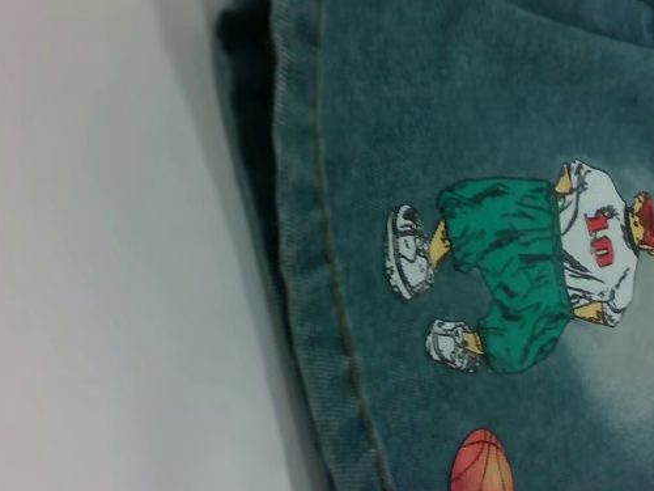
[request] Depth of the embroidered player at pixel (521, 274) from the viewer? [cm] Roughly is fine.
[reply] roughly 25 cm
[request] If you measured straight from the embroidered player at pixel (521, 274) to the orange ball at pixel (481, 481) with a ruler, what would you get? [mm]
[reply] roughly 66 mm
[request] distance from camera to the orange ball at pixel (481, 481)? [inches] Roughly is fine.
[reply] roughly 8 in
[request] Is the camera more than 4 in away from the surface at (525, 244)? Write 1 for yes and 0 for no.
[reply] 1
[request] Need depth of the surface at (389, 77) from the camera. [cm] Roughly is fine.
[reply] roughly 22 cm
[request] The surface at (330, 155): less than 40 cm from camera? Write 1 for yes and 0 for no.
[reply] 1
